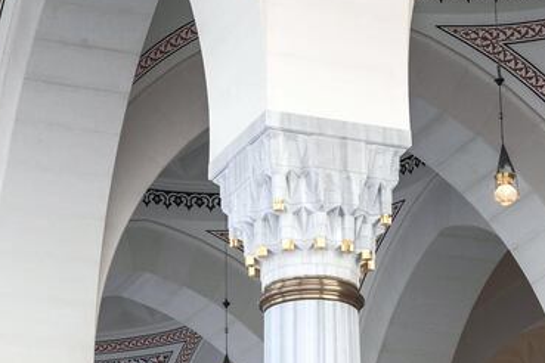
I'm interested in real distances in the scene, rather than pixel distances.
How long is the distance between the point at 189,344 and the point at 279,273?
9396 millimetres

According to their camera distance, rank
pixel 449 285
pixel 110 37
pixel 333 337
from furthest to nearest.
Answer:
pixel 449 285, pixel 110 37, pixel 333 337

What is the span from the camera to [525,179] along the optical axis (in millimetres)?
10142

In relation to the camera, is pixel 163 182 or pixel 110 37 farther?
pixel 163 182

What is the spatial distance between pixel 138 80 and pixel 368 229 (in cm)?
402

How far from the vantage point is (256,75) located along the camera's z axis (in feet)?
20.3

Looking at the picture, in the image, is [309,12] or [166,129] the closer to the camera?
[309,12]

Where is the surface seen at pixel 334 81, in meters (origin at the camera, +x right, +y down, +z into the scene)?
(0.22, -0.36, 6.22)

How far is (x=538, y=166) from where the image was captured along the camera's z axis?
10.2 metres

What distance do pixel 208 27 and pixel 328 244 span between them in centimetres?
103

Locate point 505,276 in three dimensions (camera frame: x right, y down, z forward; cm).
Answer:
(185, 76, 1389)

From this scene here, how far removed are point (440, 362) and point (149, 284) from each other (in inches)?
98.3

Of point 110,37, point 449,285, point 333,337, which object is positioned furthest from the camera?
point 449,285

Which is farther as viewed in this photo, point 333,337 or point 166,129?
point 166,129

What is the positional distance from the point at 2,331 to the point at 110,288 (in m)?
4.72

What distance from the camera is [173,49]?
33.3 ft

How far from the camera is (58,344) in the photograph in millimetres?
9137

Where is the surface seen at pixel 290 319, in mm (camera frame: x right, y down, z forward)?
(61, 475, 5989)

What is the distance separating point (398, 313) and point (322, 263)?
656 cm

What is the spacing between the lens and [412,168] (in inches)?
494

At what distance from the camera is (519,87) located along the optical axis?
33.7 feet

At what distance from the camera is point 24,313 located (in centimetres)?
914

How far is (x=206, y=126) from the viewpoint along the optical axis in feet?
33.5
